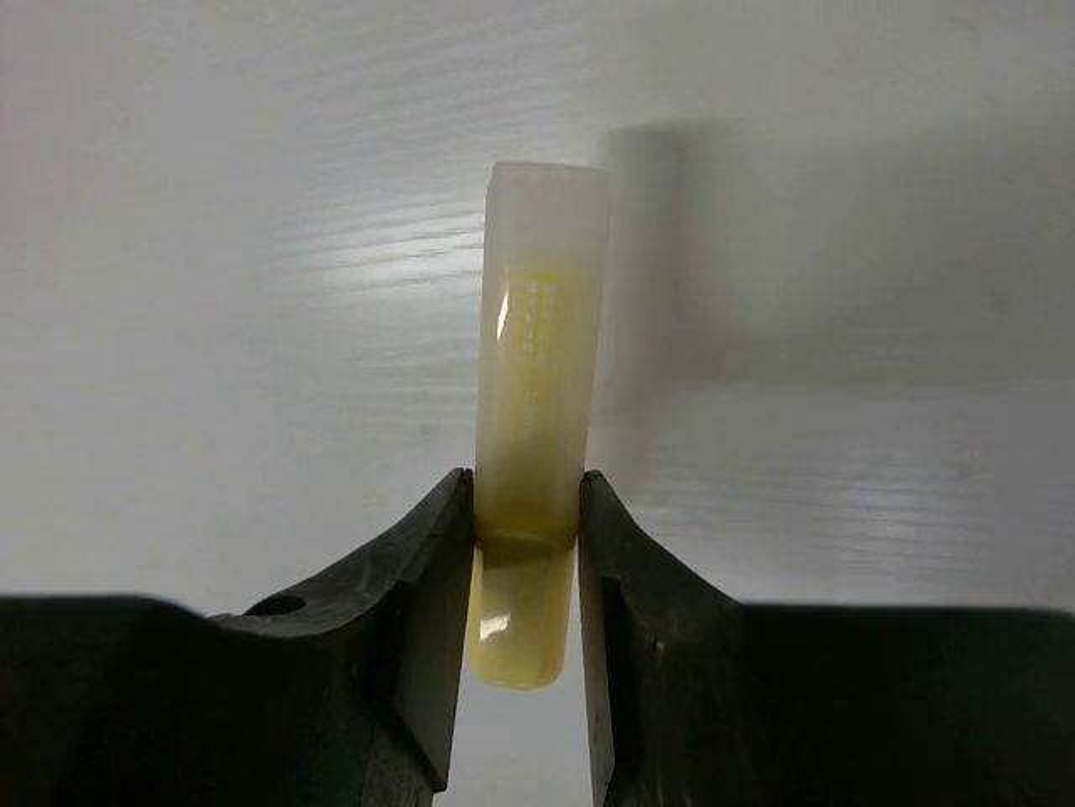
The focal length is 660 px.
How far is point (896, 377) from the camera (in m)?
0.149
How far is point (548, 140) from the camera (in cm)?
15.6
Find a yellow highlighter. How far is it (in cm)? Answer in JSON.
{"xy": [546, 210], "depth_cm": 12.5}
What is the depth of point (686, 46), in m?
0.139
